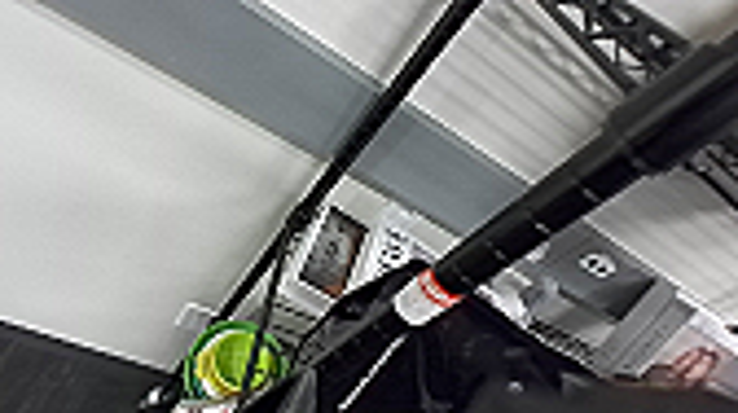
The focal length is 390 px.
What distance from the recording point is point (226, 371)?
2.299 feet

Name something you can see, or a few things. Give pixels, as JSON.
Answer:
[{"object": "shelf post", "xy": [577, 191]}]

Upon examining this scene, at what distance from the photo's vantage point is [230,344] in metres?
0.713

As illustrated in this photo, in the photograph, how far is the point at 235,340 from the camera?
0.715 m
